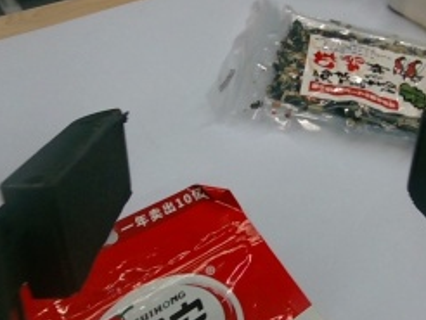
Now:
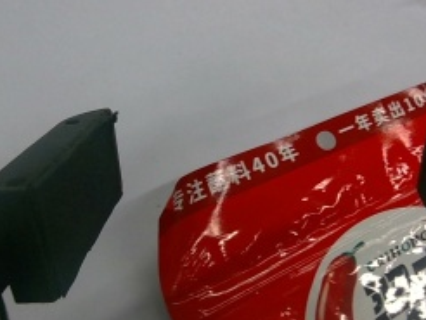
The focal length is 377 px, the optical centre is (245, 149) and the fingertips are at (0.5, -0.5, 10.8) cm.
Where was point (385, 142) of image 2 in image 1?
[158, 233]
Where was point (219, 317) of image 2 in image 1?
out of view
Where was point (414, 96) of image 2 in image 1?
[184, 195]
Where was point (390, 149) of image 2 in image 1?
[161, 237]
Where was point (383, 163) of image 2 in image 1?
[155, 247]
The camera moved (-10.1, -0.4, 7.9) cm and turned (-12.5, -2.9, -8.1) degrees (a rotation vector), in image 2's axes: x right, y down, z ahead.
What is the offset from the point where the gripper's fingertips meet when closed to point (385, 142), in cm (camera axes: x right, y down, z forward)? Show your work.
Same point in image 1: (158, 233)
Lens distortion: small
Corrected for the turn = (158, 233) rotated by (12.5, 2.9, 8.1) degrees = (175, 138)
Parallax in x = 175 − 385 = -210 px
Pixels from centre = 175 − 245 = -70 px
Depth = (focal length × move right − pixels from centre × move ahead) / parallax = (377 × (-10.1) − (-70) × 7.9) / (-210) = (-3807.7 − (-553)) / (-210) = -3254.7 / (-210) = 15.5 cm
Right of the camera = (x − centre x) × depth / focal length = (385 − 245) × 15.5 / 377 = 5.8 cm
Down from the camera = (y − centre y) × depth / focal length = (142 − 149) × 15.5 / 377 = -0.3 cm
Offset = (right, down, depth) − fingertips = (5.8, -0.3, 15.5) − (0.5, -0.5, 10.8) = (5.3, 0.2, 4.7) cm
Between the fingers? no
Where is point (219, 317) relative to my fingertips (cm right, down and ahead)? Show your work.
Same point in image 1: out of view, so can't triangulate
Depth by eye ≈ 11.5 cm
Right of the camera = (x − centre x) × depth / focal length = (219 − 245) × 11.5 / 377 = -0.8 cm
Down from the camera = (y − centre y) × depth / focal length = (317 − 149) × 11.5 / 377 = 5.1 cm
Offset = (right, down, depth) − fingertips = (-0.8, 5.1, 11.5) − (0.5, -0.5, 10.8) = (-1.3, 5.6, 0.7) cm
Between the fingers? no
